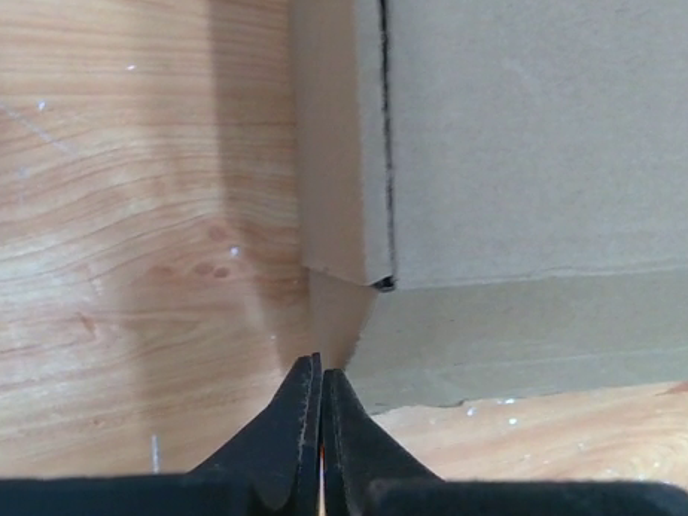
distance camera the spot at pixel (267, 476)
about 7.6 centimeters
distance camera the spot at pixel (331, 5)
about 12.6 centimeters
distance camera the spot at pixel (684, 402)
about 23.1 centimeters
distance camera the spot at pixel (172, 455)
about 16.8 centimeters
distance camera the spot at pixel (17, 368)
about 15.3 centimeters
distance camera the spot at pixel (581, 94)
about 12.5 centimeters
